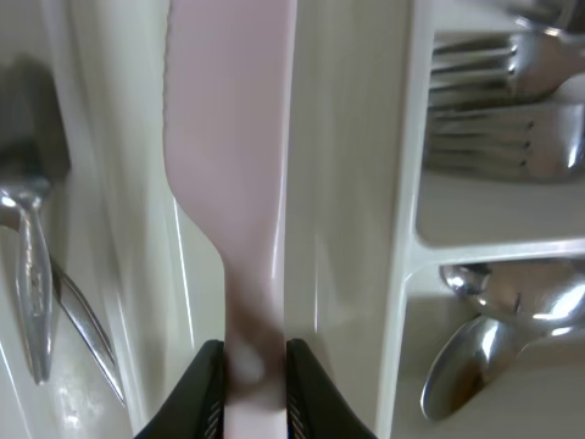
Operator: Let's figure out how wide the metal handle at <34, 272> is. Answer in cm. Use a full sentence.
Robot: To grasp the metal handle at <34, 272>, the gripper must open about 1.4 cm.
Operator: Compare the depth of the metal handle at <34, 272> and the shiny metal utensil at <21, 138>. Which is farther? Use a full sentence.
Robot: In terms of distance to the camera, between the metal handle at <34, 272> and the shiny metal utensil at <21, 138> the larger belongs to the metal handle.
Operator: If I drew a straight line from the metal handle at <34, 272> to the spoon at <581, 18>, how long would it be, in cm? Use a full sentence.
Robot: The distance of the metal handle at <34, 272> from the spoon at <581, 18> is about 21.9 cm.
